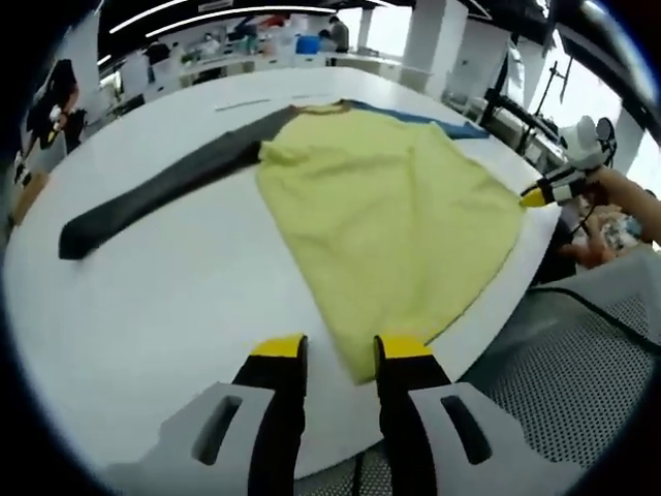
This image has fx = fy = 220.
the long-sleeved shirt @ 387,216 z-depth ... 20.0 cm
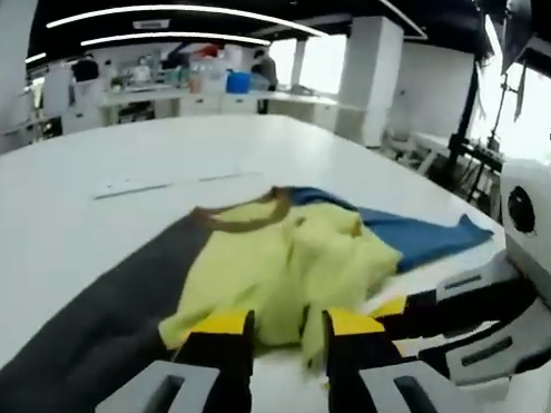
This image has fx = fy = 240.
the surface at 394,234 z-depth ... 28.9 cm
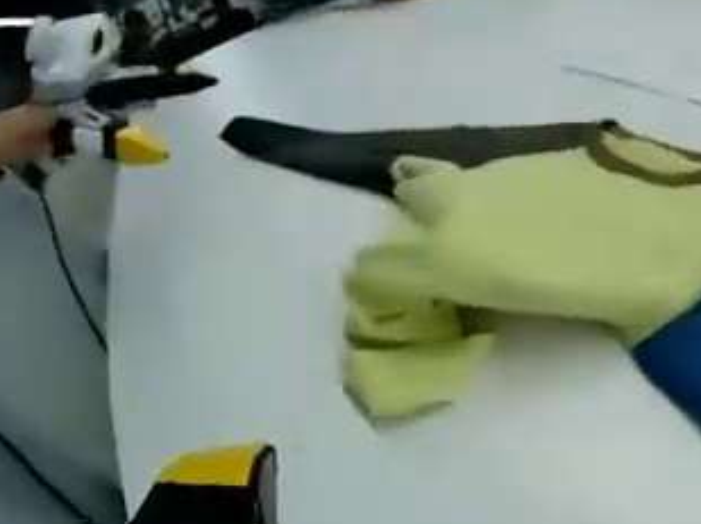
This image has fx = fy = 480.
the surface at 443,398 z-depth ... 22.8 cm
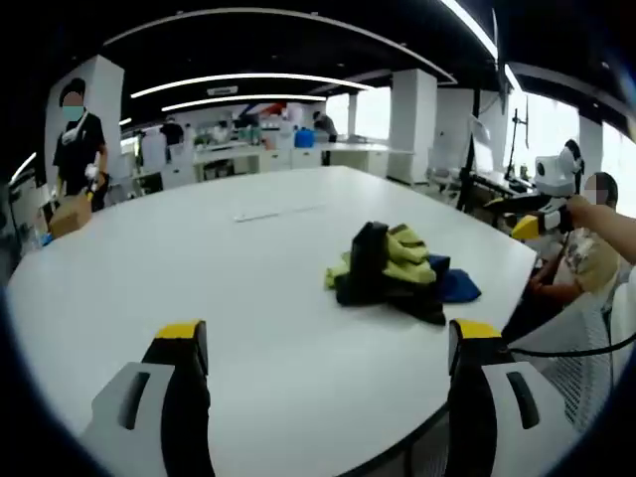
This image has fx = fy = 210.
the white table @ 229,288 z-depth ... 31.3 cm
